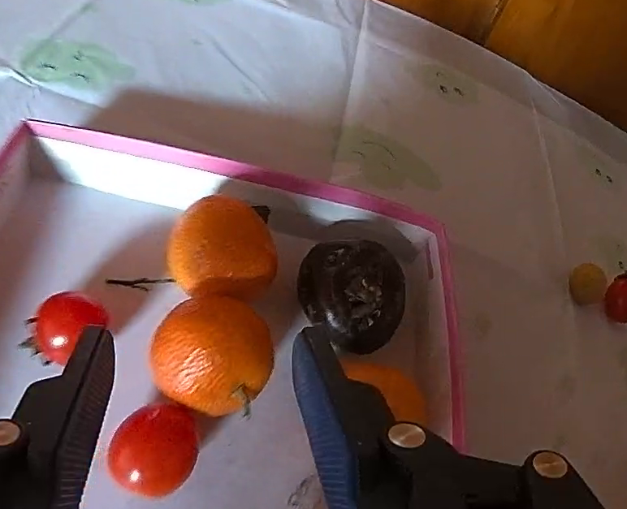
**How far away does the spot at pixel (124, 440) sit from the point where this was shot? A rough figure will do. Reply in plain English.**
The z-distance from the camera to the spot at pixel (124, 440) is 0.13 meters.

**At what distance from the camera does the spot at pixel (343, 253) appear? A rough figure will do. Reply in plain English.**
The distance from the camera to the spot at pixel (343, 253) is 0.19 meters.

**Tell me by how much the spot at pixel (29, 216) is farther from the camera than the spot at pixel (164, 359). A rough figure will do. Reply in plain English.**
Relative to the spot at pixel (164, 359), the spot at pixel (29, 216) is further back by 0.04 meters.

